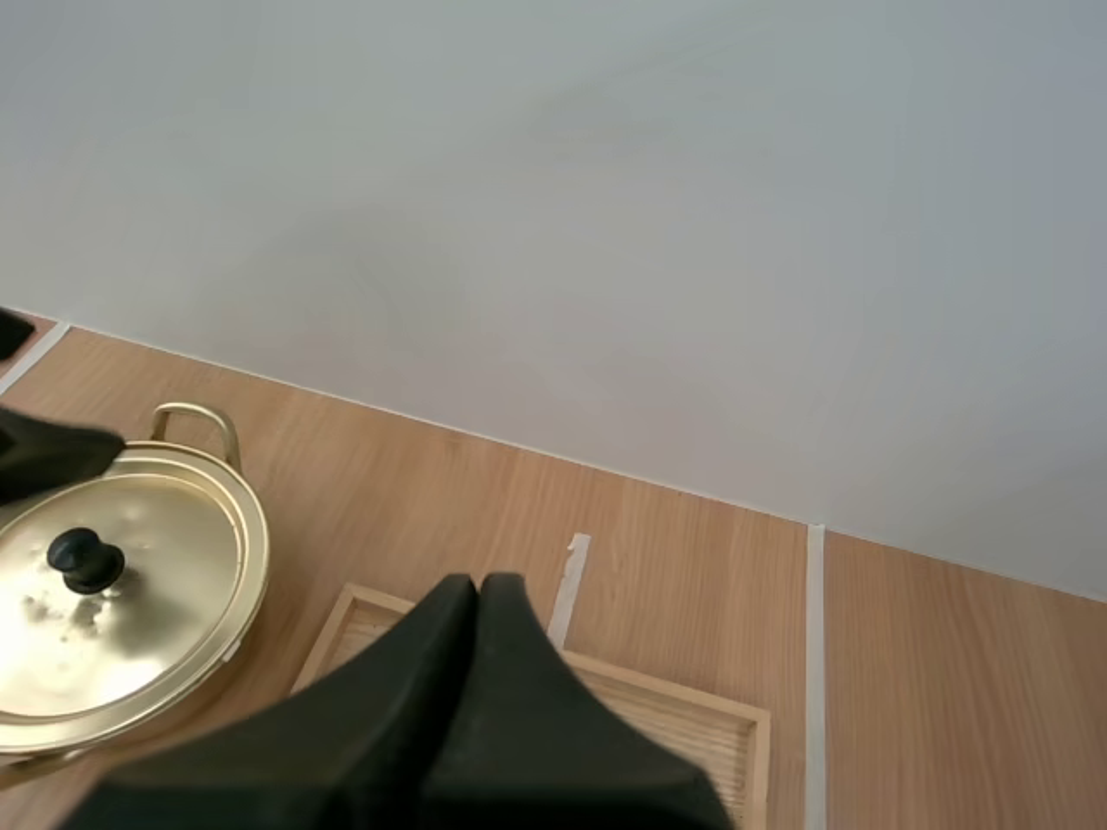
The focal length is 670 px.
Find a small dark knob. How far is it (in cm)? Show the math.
Location: (90, 562)
Endpoints: (60, 534), (110, 584)
Span in the image = sqrt((110 - 60)**2 + (584 - 534)**2) = 71 px
Real span ~ 3.4 cm
Depth = focal length * real span / span in the image = 670 * 3.4 / 71 = 32.1 cm
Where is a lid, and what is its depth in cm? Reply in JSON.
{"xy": [132, 571], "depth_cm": 34.4}
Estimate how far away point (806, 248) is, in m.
0.33
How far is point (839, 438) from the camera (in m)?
0.42
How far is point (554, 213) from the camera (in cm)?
34.9
